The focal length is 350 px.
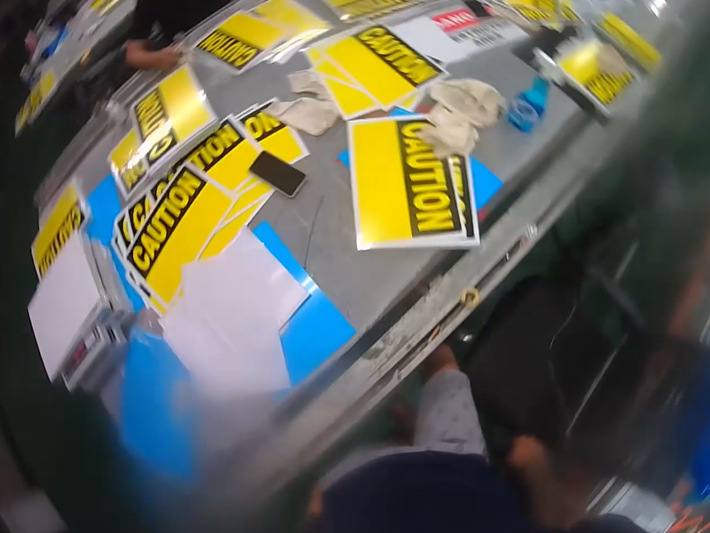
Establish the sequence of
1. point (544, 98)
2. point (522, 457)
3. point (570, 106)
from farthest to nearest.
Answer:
point (570, 106) → point (544, 98) → point (522, 457)

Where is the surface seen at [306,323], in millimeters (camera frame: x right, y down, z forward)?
(-109, 125, 758)

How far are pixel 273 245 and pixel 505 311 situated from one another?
736mm

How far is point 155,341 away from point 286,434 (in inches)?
16.75

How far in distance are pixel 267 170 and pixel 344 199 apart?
22.0cm

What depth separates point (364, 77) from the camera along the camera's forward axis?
876 mm

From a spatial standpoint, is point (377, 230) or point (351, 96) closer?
point (377, 230)

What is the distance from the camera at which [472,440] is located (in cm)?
57.9

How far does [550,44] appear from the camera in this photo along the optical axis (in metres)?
0.895

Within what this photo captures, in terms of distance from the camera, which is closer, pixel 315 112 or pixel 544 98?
pixel 544 98

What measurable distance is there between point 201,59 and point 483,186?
101.2 centimetres

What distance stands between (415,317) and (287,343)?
297mm

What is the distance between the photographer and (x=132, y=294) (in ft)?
2.714

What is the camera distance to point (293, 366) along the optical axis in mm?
739

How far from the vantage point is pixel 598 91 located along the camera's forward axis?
32.21 inches

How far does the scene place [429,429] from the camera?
67.1cm

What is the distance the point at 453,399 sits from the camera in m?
0.685

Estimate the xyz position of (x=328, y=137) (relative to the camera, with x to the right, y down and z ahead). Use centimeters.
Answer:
(-7.6, -33.5, 86.1)

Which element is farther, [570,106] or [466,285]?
[570,106]

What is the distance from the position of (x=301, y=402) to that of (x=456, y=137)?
2.351ft

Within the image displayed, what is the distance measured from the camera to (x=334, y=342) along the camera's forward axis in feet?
2.428

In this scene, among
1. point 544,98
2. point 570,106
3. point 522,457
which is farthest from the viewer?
point 570,106

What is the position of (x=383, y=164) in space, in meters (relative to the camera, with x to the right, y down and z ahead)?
(0.064, -0.245, 0.805)
